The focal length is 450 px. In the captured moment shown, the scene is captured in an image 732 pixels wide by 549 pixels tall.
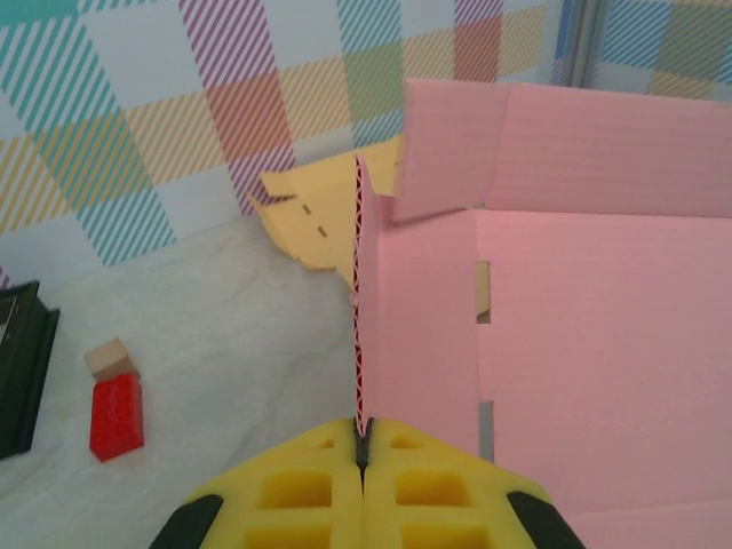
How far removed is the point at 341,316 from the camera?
0.430 meters

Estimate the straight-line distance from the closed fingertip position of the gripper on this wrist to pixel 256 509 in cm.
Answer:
3.6

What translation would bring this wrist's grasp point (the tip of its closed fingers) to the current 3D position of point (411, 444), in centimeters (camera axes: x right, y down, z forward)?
(0.8, -0.6, -1.5)

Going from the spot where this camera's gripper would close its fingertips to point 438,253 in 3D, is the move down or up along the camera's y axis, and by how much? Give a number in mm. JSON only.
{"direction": "up", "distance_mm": 42}

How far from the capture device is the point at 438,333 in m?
0.136

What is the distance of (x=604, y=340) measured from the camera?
0.152 metres

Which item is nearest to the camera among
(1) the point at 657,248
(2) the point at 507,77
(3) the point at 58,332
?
(1) the point at 657,248

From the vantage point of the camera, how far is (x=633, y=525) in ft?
0.485

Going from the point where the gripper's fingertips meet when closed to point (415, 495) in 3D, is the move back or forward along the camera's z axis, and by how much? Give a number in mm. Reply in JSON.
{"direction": "back", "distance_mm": 23}

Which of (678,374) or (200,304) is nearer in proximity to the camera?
(678,374)

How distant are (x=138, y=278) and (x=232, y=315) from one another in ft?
0.479

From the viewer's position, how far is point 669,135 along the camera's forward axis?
5.53 inches

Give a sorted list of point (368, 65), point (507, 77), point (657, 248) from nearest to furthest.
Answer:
point (657, 248) → point (368, 65) → point (507, 77)

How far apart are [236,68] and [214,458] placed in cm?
40.4

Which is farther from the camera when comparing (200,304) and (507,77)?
(507,77)

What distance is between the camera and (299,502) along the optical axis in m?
0.071

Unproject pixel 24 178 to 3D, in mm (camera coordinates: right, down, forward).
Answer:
(-337, -98, 447)

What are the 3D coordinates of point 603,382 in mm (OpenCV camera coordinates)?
(82, 36, 151)

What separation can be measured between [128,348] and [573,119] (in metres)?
0.422

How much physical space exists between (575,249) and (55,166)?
50.1 centimetres

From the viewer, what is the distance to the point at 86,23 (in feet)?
1.348

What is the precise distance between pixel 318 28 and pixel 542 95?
18.58 inches

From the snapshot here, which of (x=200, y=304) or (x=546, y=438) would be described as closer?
(x=546, y=438)

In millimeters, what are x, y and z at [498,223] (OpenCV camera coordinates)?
(45, -17, 147)

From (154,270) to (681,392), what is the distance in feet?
1.663

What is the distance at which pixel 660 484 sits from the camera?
0.151 m

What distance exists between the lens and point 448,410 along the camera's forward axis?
0.135 meters
